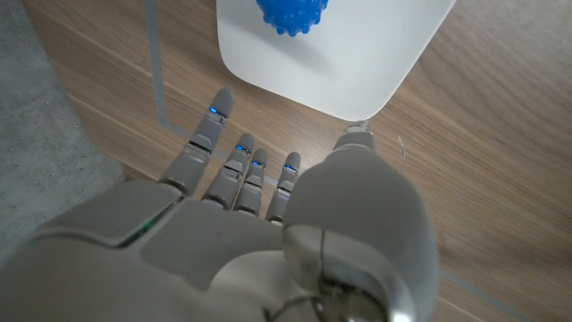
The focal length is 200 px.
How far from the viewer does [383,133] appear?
10.51 inches

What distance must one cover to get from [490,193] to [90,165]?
910 millimetres

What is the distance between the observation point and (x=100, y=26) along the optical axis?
0.290 metres

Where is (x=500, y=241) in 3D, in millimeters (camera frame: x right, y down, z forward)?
(366, 118, 332)

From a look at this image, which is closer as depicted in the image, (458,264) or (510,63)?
(510,63)

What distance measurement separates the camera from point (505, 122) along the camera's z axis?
21.7 cm

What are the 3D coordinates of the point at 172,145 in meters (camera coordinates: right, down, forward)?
(-0.240, -0.041, 0.432)

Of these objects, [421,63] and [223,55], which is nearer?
[421,63]

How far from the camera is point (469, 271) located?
409mm

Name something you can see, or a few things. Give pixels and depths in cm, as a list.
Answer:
- plate [357,63]: 20.8 cm

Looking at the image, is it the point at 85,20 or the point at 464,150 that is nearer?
the point at 464,150

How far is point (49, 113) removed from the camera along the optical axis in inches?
16.53

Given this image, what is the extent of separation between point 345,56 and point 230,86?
165mm

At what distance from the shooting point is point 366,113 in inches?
9.38

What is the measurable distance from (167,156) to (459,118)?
0.535 metres

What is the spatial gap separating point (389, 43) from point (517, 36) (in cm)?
10.2

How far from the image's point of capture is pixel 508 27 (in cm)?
17.0

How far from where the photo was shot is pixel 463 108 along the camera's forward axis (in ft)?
0.723
